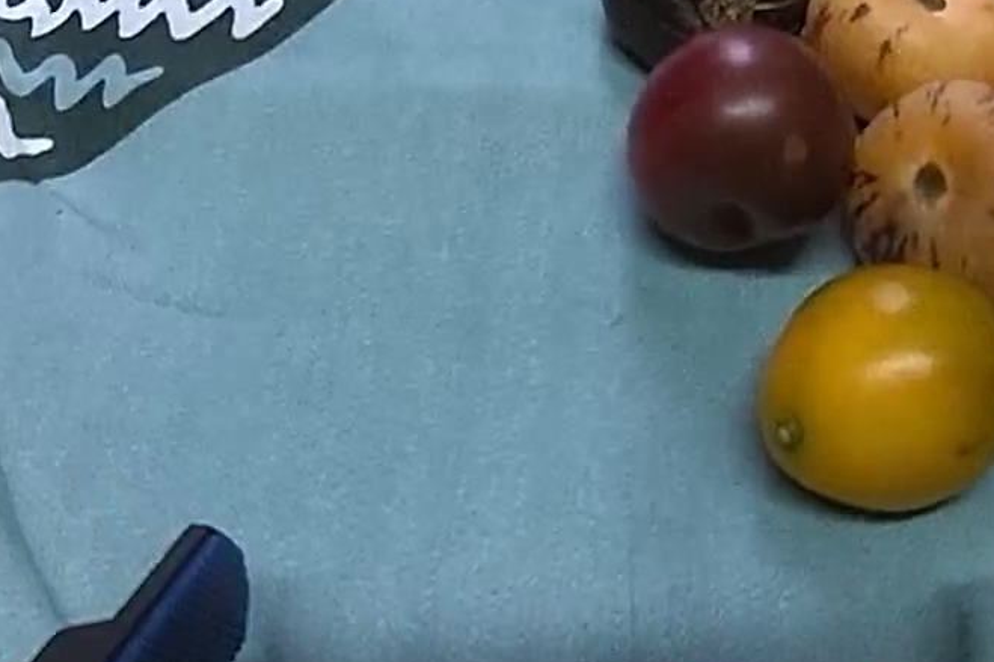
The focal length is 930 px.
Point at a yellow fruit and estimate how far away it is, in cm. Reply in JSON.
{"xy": [892, 388], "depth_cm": 12.6}
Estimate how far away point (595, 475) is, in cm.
14.3
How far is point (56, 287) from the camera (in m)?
0.151
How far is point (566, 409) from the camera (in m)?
0.150
